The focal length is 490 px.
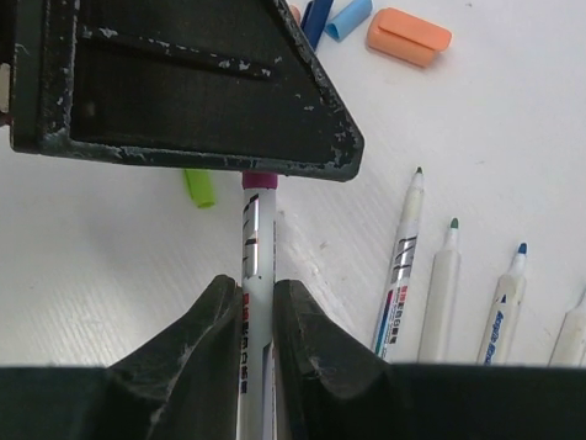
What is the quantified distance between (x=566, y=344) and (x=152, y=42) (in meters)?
0.241

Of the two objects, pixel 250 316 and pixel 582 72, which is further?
pixel 582 72

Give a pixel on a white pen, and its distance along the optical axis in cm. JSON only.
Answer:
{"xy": [256, 345], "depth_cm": 13.9}

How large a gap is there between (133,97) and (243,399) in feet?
0.292

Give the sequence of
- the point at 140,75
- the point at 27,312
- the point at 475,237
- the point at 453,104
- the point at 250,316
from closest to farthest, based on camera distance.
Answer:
the point at 140,75, the point at 250,316, the point at 27,312, the point at 475,237, the point at 453,104

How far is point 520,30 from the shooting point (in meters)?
0.301

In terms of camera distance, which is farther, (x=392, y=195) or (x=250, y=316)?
(x=392, y=195)

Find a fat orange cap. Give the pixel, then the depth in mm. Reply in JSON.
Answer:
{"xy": [409, 37], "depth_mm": 275}

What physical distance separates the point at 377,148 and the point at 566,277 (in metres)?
0.120

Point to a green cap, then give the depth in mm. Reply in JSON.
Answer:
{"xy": [198, 190], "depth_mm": 254}

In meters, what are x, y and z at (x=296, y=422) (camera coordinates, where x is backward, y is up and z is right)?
(-0.070, -0.029, 0.000)

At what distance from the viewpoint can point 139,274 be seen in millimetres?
247

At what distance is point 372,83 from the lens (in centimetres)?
28.5

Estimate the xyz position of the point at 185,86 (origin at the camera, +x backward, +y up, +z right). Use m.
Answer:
(-0.110, 0.030, -0.025)

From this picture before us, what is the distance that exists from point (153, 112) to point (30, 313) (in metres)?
0.182

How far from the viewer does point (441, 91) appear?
0.286 m

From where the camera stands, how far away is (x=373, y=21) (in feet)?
0.926

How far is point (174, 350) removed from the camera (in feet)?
0.282

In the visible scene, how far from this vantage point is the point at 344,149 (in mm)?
133

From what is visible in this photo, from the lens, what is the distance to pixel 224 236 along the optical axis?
0.838 ft
